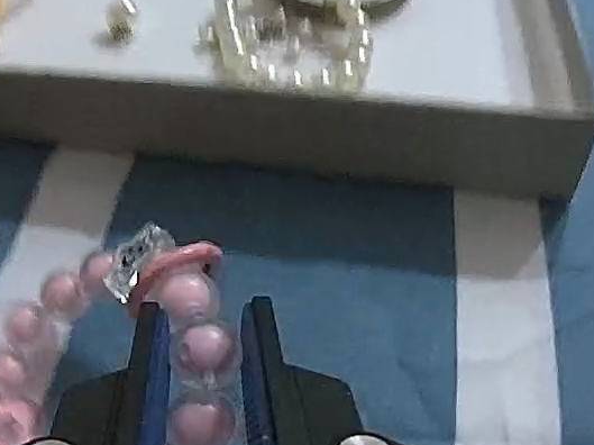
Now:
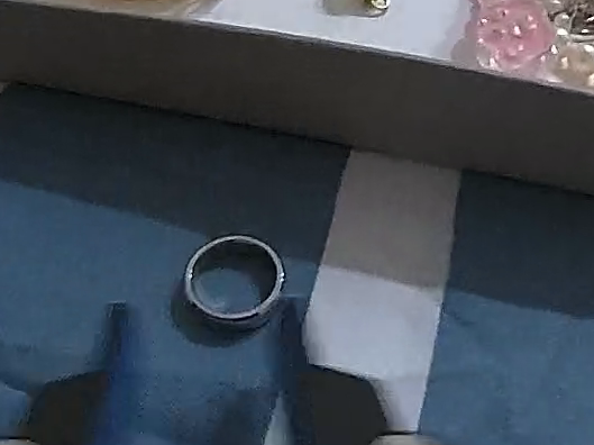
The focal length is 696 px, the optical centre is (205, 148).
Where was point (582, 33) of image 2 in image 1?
[268, 45]
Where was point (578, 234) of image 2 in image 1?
[224, 192]
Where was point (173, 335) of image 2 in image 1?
out of view
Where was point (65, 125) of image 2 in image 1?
out of view
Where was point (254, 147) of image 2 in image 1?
out of view
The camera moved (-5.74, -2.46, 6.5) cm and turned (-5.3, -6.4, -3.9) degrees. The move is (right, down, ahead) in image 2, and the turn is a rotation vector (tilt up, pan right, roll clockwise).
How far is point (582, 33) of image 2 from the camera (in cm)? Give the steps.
Match in image 1: (268, 45)
Lens distortion: too large to triangulate
Depth by eye: about 18.3 cm
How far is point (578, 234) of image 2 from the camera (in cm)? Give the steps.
Match in image 1: (224, 192)
Lens distortion: too large to triangulate
Depth by eye: about 14.3 cm
